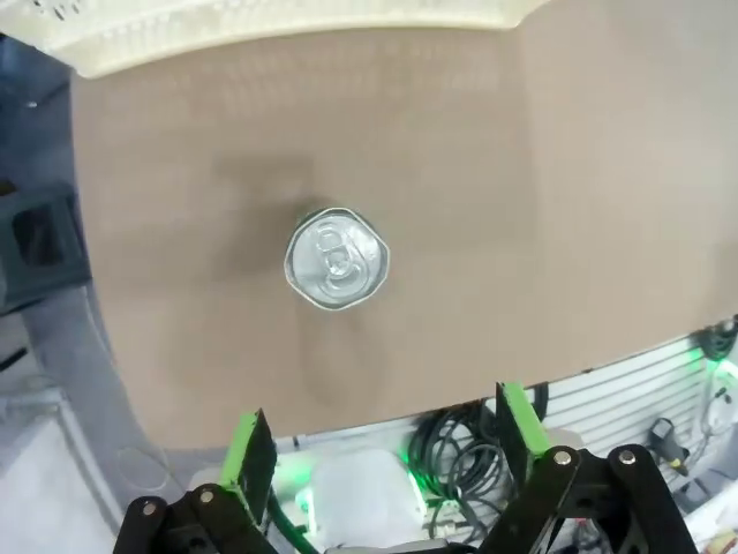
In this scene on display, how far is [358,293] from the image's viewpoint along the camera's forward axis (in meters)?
0.216

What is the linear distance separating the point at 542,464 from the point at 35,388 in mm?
1753

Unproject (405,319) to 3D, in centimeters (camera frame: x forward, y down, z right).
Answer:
(36.8, 3.1, 3.2)

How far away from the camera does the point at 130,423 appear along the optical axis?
129.2 centimetres

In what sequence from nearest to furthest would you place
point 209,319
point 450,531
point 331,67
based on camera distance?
point 331,67
point 209,319
point 450,531

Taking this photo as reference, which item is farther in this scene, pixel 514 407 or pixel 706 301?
pixel 706 301

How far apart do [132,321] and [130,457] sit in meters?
1.371

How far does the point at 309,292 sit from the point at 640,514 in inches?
6.90

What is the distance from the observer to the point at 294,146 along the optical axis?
0.320 meters

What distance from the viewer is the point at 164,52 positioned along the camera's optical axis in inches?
10.73

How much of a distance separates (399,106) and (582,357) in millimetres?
320

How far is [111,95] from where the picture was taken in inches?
11.13

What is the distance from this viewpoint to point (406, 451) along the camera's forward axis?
21.42 inches

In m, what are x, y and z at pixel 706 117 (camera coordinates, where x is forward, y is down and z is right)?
(0.375, -0.211, 0.427)

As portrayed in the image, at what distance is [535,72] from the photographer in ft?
1.098

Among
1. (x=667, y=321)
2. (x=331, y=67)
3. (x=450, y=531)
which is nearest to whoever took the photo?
(x=331, y=67)

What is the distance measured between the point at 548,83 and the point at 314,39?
0.217 meters

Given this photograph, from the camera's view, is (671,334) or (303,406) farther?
(671,334)

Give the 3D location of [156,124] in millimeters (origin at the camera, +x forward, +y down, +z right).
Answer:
(297, -132, -176)

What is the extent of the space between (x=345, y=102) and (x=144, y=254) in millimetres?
210

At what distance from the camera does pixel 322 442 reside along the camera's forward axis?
0.523m

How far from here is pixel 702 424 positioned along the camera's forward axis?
0.668 meters

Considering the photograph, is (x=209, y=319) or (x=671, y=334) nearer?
(x=209, y=319)
